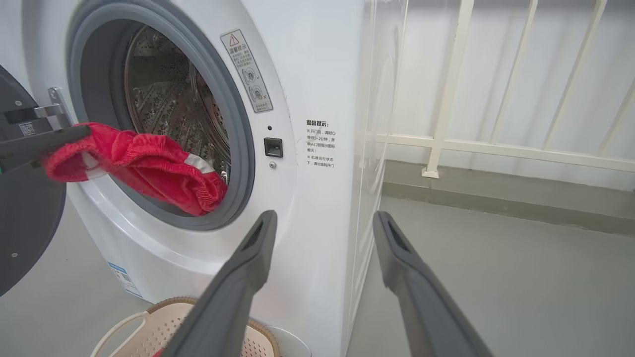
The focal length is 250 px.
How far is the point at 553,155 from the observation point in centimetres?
87.4

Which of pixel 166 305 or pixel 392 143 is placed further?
pixel 392 143

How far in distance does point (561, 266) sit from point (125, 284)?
1.204 m

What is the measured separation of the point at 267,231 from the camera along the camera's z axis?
8.8 cm

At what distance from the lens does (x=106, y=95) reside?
0.389m

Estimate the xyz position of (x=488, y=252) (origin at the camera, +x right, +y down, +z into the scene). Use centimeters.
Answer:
(54.4, 23.8, 74.9)

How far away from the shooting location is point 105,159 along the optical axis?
24.1 centimetres

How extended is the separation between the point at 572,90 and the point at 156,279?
135.7cm

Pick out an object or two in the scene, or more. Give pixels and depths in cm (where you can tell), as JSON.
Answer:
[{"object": "white railing", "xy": [496, 144], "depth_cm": 94.6}, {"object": "garment", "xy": [149, 163], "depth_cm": 26.6}, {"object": "washing machine door", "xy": [25, 233]}]

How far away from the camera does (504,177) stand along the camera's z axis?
41.04 inches

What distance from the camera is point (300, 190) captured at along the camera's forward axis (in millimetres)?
268

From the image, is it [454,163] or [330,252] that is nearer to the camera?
[330,252]

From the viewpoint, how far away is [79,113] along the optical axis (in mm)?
374

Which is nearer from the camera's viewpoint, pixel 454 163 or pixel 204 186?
pixel 204 186

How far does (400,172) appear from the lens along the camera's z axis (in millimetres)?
1063

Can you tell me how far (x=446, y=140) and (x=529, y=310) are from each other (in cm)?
61.6

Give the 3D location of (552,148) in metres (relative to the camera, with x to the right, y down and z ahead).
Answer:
(0.936, -0.111, 0.922)

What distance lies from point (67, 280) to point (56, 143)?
762mm
